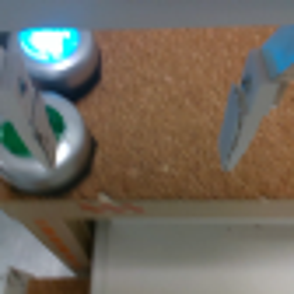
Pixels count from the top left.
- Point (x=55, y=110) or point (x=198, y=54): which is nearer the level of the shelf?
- point (x=198, y=54)
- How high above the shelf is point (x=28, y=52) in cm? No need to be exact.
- 4 centimeters
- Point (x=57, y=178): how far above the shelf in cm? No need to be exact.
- 2 centimeters
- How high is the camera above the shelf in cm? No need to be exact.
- 25 centimeters
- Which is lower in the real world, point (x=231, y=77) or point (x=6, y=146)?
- point (x=231, y=77)
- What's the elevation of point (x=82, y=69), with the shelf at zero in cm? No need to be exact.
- 3 centimeters
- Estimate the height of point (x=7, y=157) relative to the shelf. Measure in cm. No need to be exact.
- 4 centimeters
